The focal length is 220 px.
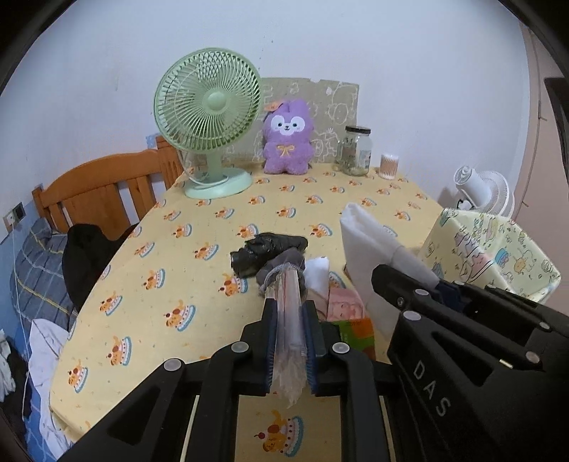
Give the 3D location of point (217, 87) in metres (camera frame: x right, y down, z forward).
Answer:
(-0.123, -0.283, 0.294)

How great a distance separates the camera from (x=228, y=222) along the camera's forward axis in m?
0.373

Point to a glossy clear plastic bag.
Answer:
(290, 320)

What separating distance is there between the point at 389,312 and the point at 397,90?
0.733 meters

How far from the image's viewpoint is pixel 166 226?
1.202 feet

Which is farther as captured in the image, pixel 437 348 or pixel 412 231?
pixel 412 231

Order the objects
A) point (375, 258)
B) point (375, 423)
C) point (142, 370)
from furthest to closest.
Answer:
point (142, 370) → point (375, 258) → point (375, 423)

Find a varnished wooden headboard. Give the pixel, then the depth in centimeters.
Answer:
(103, 192), 59.8 centimeters

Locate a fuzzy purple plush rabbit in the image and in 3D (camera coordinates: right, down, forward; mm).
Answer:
(287,142), at (3, -275, 521)

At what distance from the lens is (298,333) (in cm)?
9.8

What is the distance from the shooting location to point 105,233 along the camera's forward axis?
698 millimetres

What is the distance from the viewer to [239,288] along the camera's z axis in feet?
0.833

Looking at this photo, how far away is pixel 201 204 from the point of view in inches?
17.12

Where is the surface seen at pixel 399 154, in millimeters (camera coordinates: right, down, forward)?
(400, -333, 649)

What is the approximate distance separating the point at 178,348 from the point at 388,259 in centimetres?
20.6

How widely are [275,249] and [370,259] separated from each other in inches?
5.17

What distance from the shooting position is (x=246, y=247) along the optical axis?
24.6cm

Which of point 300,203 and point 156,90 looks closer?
point 156,90

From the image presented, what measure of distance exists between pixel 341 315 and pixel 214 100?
14.96 inches

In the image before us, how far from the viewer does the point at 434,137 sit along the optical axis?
60.1cm
